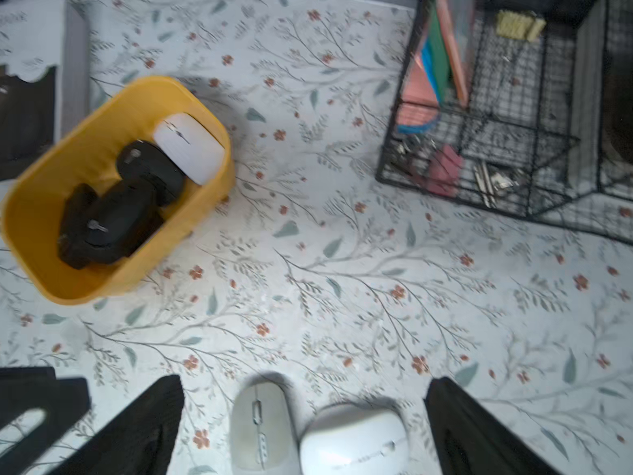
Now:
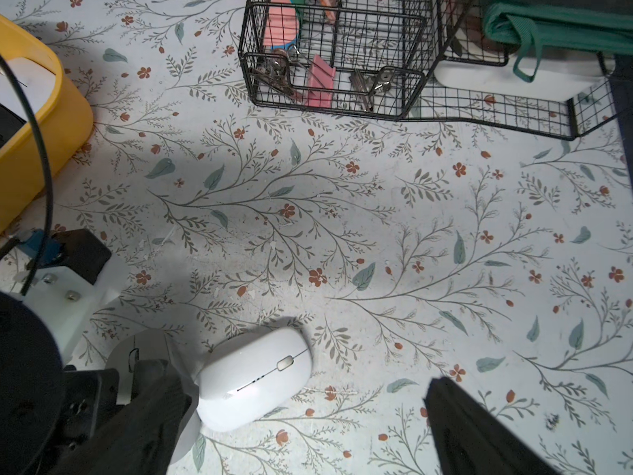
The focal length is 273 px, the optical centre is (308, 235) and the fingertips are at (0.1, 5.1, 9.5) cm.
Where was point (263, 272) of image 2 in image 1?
[369, 348]
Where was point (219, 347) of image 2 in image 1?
[324, 413]
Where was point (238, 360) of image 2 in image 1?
[346, 435]
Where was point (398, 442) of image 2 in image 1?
out of view
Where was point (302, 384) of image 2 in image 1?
[398, 469]
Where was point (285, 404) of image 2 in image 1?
out of view
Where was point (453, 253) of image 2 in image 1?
[563, 370]
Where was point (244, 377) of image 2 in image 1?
[351, 453]
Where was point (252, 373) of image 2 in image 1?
[359, 451]
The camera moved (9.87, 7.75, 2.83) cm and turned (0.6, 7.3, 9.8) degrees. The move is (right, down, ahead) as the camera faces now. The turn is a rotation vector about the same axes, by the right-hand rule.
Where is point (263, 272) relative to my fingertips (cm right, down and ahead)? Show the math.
In image 1: (369, 348)
Lens distortion: small
Without the rotation = (369, 348) rotated by (-0.6, -7.3, -9.8) degrees = (352, 340)
Disparity in x = 352 - 263 = 89 px
Pixels from centre = 352 - 308 = 44 px
Depth = (focal length * move right - pixels from centre * move ahead) / disparity = (273 * 9.87 - 44 * 2.83) / 89 = (2694.51 - 124.52) / 89 = 2569.99 / 89 = 28.9 cm
Right of the camera ≈ -4.7 cm
Down from the camera ≈ 3.6 cm
Offset = (right, down, depth) - fingertips = (-4.7, 3.6, 28.9) - (0.1, 5.1, 9.5) = (-4.8, -1.5, 19.4) cm
Between the fingers? no
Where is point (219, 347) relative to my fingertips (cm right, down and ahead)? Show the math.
In image 1: (324, 413)
Lens distortion: small
Without the rotation = (324, 413) rotated by (-0.6, -7.3, -9.8) degrees = (320, 414)
Disparity in x = 320 - 219 = 101 px
Pixels from centre = 320 - 308 = 12 px
Depth = (focal length * move right - pixels from centre * move ahead) / disparity = (273 * 9.87 - 12 * 2.83) / 101 = (2694.51 - 33.96) / 101 = 2660.55 / 101 = 26.3 cm
Right of the camera ≈ -8.6 cm
Down from the camera ≈ 10.1 cm
Offset = (right, down, depth) - fingertips = (-8.6, 10.1, 26.3) - (0.1, 5.1, 9.5) = (-8.7, 5.0, 16.8) cm
Between the fingers? no
